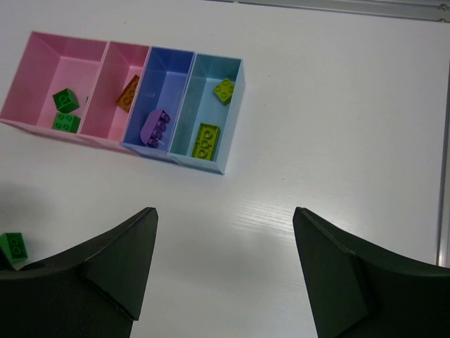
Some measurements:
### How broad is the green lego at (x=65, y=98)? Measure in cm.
For the green lego at (x=65, y=98), the width is 3.8 centimetres.

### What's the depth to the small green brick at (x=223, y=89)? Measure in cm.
In this image, the depth of the small green brick at (x=223, y=89) is roughly 45.4 centimetres.

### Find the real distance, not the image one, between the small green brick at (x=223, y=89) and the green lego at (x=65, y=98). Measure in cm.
A string stretched from the small green brick at (x=223, y=89) to the green lego at (x=65, y=98) would measure 28.9 centimetres.

